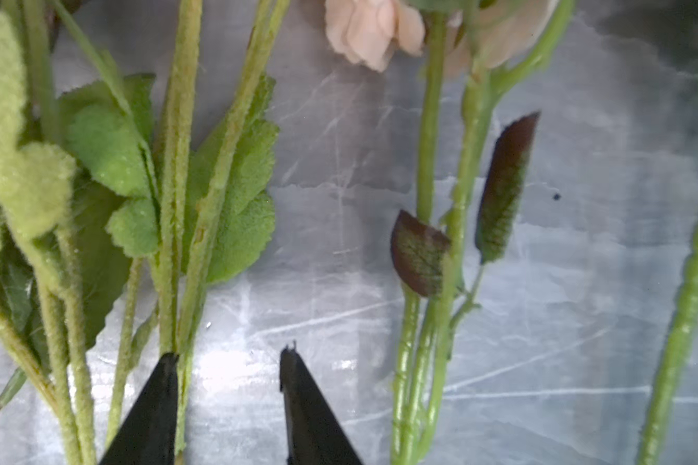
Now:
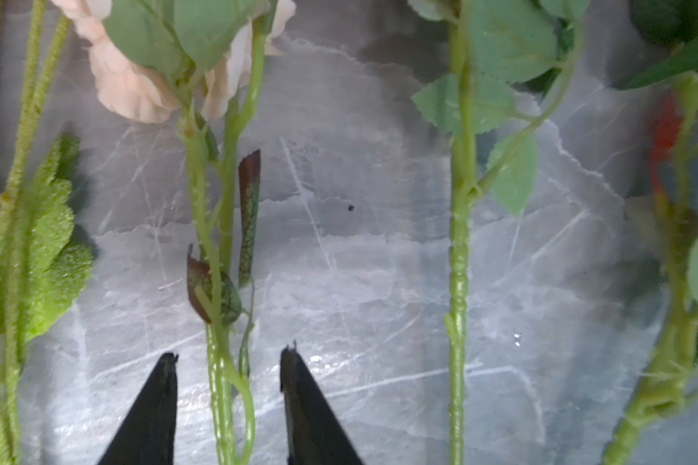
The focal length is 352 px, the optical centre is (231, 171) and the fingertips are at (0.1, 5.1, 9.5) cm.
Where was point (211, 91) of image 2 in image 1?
[501, 34]
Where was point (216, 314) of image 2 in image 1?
[449, 287]
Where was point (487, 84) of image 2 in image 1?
out of view
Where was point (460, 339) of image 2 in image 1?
[678, 359]
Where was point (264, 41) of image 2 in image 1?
out of view
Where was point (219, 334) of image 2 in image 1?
[438, 310]
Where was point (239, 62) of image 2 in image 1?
[555, 0]
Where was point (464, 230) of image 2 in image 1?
out of view
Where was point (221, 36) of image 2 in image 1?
out of view
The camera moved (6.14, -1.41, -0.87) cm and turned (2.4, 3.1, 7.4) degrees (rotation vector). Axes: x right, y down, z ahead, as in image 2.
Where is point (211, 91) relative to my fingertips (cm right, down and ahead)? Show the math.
In image 1: (501, 34)
Lens distortion: small
Without the rotation = (501, 34) rotated by (-2.4, -3.1, -7.4) degrees = (450, 25)
Parallax in x = 450 − 211 = 239 px
Pixels from centre = 450 − 231 = 219 px
Depth = (focal length × move right − pixels from centre × move ahead) / parallax = (352 × 6.14 − 219 × (-0.87)) / 239 = (2161.28 − (-190.53)) / 239 = 2351.81 / 239 = 9.8 cm
Right of the camera = (x − centre x) × depth / focal length = (211 − 231) × 9.8 / 352 = -0.6 cm
Down from the camera = (y − centre y) × depth / focal length = (91 − 171) × 9.8 / 352 = -2.2 cm
Offset = (right, down, depth) − fingertips = (-0.6, -2.2, 9.8) − (0.1, 5.1, 9.5) = (-0.7, -7.3, 0.3) cm
Between the fingers? no
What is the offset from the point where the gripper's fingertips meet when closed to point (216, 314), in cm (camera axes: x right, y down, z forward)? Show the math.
In image 1: (449, 287)
Lens distortion: small
Without the rotation = (449, 287) rotated by (-2.4, -3.1, -7.4) degrees = (440, 272)
Parallax in x = 440 − 216 = 224 px
Pixels from centre = 440 − 231 = 209 px
Depth = (focal length × move right − pixels from centre × move ahead) / parallax = (352 × 6.14 − 209 × (-0.87)) / 224 = (2161.28 − (-181.83)) / 224 = 2343.11 / 224 = 10.5 cm
Right of the camera ≈ -0.4 cm
Down from the camera ≈ 3.9 cm
Offset = (right, down, depth) − fingertips = (-0.4, 3.9, 10.5) − (0.1, 5.1, 9.5) = (-0.5, -1.2, 1.0) cm
Between the fingers? maybe
